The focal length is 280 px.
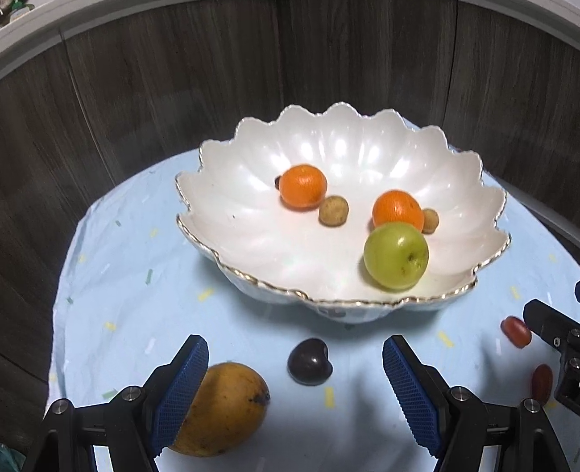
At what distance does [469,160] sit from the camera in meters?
0.227

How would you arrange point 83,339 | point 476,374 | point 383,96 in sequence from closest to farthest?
point 476,374
point 83,339
point 383,96

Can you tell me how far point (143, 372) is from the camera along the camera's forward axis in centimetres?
16.1

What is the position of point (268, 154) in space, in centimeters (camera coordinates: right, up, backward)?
(-2.4, 9.3, -30.4)

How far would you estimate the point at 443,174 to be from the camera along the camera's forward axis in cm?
25.6

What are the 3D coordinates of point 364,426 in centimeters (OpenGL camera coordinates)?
(4.5, -11.4, -13.2)

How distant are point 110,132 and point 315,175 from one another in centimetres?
34.4

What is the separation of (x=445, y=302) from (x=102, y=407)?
0.161m

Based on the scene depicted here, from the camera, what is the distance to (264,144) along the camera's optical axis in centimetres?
30.2

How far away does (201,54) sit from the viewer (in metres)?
0.410

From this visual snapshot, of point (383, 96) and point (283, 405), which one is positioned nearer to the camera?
point (283, 405)

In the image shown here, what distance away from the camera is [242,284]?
5.63 inches

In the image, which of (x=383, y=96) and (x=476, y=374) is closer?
(x=476, y=374)

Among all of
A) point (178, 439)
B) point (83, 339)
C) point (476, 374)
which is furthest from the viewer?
point (83, 339)

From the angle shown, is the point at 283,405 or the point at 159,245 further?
the point at 159,245

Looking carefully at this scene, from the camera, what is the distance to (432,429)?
0.057 m

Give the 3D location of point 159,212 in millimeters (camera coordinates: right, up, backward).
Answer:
(-152, 30, -293)

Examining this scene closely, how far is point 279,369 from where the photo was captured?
16.5 centimetres

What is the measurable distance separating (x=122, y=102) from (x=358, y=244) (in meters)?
0.412

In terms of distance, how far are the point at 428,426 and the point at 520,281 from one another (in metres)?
0.222

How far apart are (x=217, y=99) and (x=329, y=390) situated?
532mm

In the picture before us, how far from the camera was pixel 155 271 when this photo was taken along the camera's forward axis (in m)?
0.230

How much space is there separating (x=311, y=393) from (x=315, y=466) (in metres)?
0.049
